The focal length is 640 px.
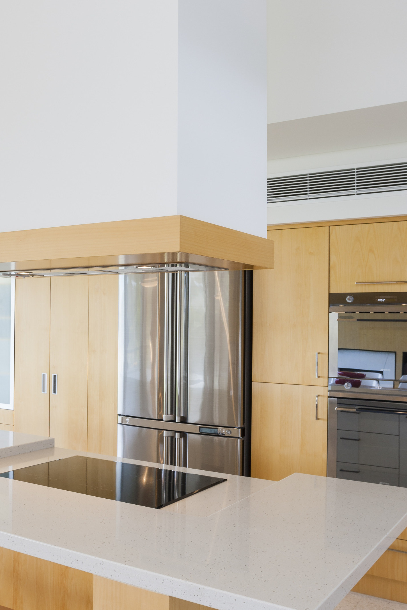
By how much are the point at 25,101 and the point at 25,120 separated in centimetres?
6

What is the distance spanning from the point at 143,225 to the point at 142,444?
8.11 ft

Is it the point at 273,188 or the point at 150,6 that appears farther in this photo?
the point at 273,188

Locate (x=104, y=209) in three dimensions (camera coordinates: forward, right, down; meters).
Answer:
(1.71, -0.27, -0.26)

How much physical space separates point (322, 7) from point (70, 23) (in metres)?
1.32

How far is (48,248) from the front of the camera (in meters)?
1.78

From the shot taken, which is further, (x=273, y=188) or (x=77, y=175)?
(x=273, y=188)

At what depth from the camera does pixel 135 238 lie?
1.61 metres

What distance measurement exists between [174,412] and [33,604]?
199 cm

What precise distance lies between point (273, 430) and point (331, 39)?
80.1 inches

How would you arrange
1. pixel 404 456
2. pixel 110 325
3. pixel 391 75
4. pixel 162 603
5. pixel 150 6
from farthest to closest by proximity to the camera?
pixel 110 325, pixel 404 456, pixel 391 75, pixel 150 6, pixel 162 603

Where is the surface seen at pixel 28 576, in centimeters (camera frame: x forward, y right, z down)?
(179, -50, 78)

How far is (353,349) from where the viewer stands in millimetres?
3440

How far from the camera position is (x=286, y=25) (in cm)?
279

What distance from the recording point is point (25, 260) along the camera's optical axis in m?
1.83

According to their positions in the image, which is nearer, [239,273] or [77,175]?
[77,175]

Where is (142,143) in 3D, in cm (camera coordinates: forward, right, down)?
(164, -16, -42)

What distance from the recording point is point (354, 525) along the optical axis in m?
1.57

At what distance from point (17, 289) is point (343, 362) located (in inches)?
95.6

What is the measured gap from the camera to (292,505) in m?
1.75

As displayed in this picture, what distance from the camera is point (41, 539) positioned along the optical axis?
1351 millimetres

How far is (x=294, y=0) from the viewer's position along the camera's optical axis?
2756 mm

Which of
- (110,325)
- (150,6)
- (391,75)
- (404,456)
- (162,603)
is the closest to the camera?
(162,603)
